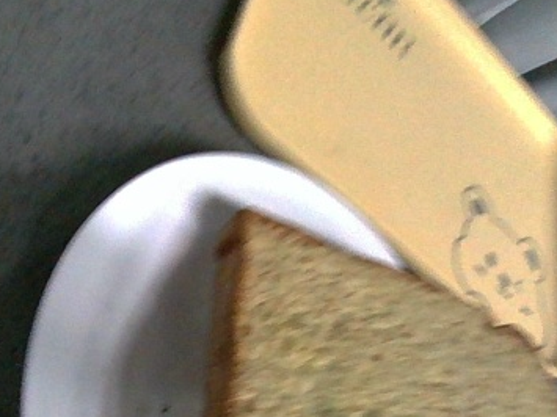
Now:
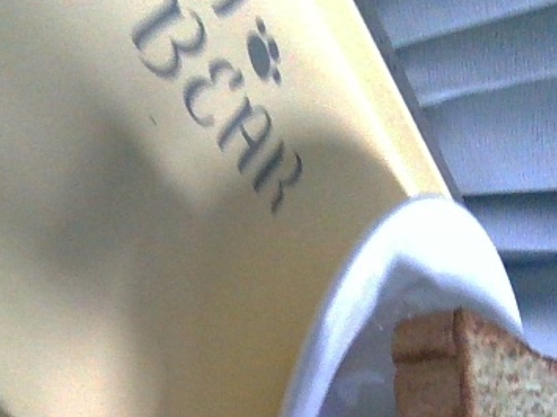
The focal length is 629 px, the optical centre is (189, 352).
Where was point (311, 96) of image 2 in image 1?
[410, 26]
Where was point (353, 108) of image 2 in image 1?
[432, 33]
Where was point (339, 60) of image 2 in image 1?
[420, 12]
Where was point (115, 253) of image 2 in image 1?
[348, 69]
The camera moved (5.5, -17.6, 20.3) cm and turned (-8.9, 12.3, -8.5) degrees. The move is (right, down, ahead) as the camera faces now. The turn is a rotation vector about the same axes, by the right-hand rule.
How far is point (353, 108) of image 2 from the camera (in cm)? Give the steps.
Same point in image 1: (432, 33)
Lens distortion: small
Corrected for the turn = (432, 33) rotated by (8.9, -12.3, 8.5) degrees = (353, -42)
Shift in y = -42 - 108 = -150 px
Pixels from centre = -42 - 352 = -394 px
Depth = (focal length * move down - pixels from centre * move ahead) / shift = (629 * (-17.6) - (-394) * 20.3) / (-150) = (-11070.4 - (-7998.2)) / (-150) = -3072.2 / (-150) = 20.5 cm
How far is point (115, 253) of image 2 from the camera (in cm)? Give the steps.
Same point in image 1: (348, 69)
Lens distortion: small
Corrected for the turn = (348, 69) rotated by (8.9, -12.3, 8.5) degrees = (266, -25)
Shift in y = -25 - 253 = -278 px
Pixels from centre = -25 - 352 = -377 px
Depth = (focal length * move down - pixels from centre * move ahead) / shift = (629 * (-17.6) - (-377) * 20.3) / (-278) = (-11070.4 - (-7653.1)) / (-278) = -3417.3 / (-278) = 12.3 cm
